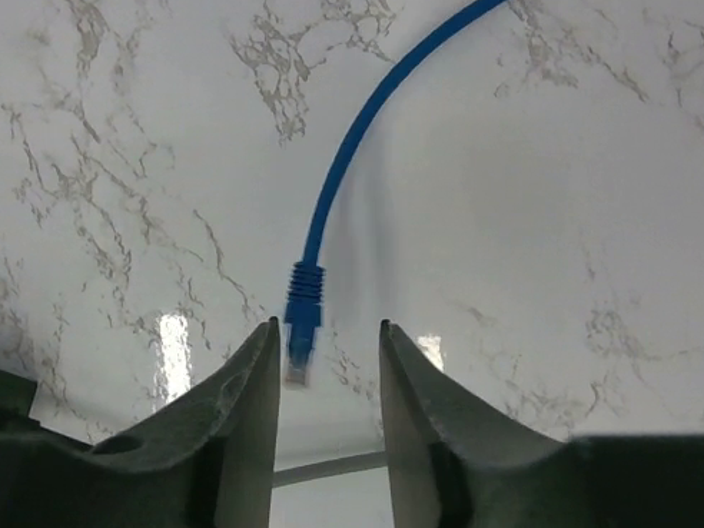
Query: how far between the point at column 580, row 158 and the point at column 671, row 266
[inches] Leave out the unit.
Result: 2.3
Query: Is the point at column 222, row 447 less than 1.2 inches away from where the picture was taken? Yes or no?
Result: No
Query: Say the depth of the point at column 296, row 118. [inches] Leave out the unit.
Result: 9.0
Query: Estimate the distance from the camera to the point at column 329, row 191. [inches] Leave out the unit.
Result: 8.9
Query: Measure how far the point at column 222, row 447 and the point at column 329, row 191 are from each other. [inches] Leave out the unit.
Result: 6.4
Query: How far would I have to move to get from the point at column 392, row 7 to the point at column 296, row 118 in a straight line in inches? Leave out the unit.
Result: 2.3
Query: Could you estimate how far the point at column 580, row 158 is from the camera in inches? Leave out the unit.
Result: 9.0
